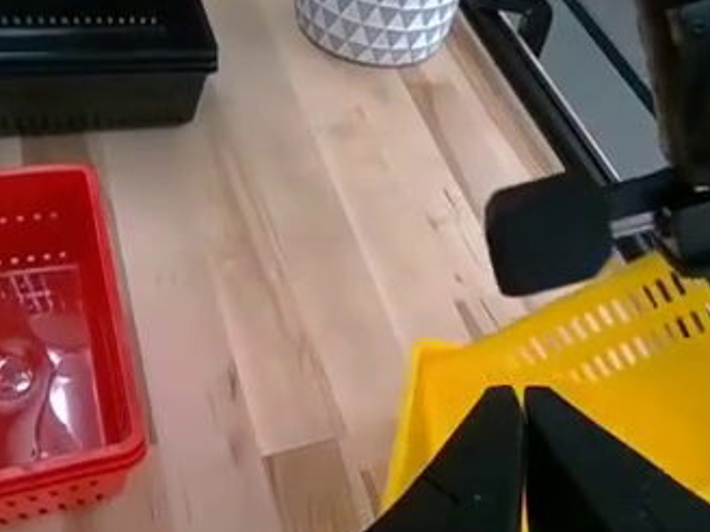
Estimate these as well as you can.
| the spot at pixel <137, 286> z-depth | 40.2 cm |
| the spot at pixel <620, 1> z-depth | 261.7 cm |
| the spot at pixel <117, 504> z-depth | 32.6 cm |
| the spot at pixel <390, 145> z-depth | 51.3 cm |
